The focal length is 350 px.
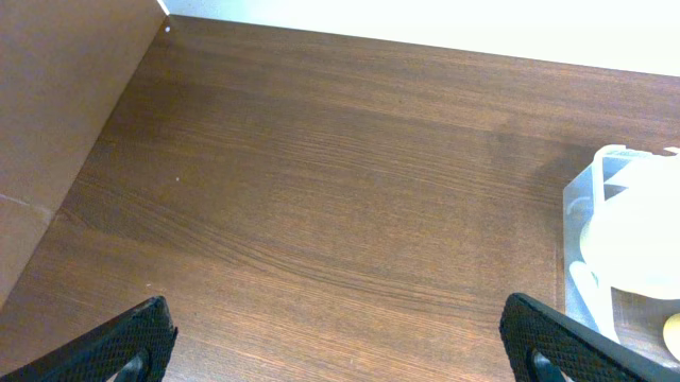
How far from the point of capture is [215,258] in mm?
472

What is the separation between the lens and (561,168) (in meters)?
0.475

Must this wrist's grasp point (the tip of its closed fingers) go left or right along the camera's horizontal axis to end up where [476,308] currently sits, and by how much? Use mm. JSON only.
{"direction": "right", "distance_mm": 166}

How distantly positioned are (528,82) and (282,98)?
0.390 meters

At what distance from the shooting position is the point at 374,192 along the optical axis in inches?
19.18

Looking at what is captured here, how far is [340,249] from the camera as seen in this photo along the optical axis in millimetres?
461

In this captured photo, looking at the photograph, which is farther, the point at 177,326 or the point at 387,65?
the point at 387,65

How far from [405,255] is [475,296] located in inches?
3.86

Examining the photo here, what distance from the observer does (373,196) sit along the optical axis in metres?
0.485

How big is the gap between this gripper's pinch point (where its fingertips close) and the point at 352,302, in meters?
0.356

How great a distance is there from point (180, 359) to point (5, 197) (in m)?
0.312

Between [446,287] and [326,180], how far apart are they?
216 mm

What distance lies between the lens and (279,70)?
586mm

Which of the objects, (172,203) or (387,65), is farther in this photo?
(387,65)

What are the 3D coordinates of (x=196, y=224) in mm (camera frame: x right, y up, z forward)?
(-209, -46, 493)

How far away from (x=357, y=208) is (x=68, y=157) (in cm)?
44.6

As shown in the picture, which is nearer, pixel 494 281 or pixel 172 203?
pixel 494 281

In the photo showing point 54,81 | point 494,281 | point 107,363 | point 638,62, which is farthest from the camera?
point 638,62

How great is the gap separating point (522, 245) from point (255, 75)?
48.5 cm

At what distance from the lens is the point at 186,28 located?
0.645 m

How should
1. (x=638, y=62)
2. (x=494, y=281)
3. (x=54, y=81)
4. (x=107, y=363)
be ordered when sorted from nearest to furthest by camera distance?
(x=107, y=363)
(x=494, y=281)
(x=54, y=81)
(x=638, y=62)

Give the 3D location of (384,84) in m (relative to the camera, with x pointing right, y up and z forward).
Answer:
(0.069, 0.174, 0.555)

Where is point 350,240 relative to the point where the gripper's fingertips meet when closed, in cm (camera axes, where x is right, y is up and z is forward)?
(1.3, -3.1, 36.9)

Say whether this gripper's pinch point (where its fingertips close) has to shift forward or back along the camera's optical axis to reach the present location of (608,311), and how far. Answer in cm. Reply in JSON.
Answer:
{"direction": "forward", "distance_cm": 22.2}

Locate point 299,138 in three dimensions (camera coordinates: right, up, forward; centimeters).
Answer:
(-6.5, 8.3, 53.2)

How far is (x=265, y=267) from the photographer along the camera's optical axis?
0.461 meters

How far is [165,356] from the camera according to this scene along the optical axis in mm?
92
